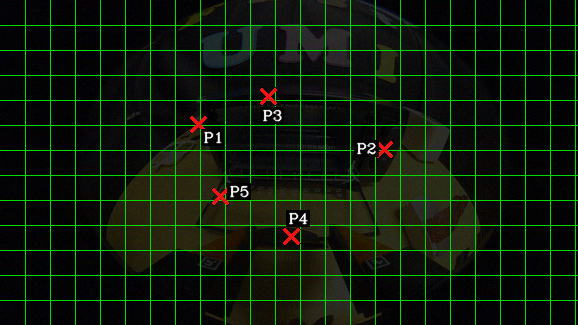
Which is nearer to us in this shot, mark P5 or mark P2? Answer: Should be mark P2.
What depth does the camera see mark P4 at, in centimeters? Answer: Mark P4 sits about 18.0cm away.
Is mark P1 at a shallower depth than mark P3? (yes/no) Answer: No
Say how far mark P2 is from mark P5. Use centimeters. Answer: 31.4cm or so.
